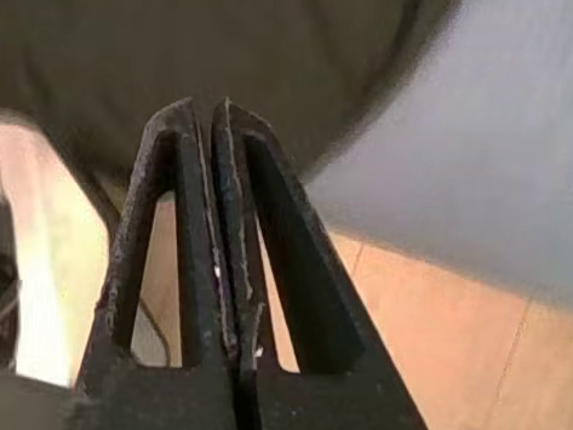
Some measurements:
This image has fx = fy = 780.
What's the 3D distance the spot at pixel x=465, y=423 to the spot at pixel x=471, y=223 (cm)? about 70 cm
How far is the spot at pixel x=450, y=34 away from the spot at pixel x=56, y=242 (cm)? about 45 cm
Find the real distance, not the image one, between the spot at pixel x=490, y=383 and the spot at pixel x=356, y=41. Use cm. about 79 cm
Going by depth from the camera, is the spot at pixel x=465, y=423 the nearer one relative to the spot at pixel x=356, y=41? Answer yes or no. no
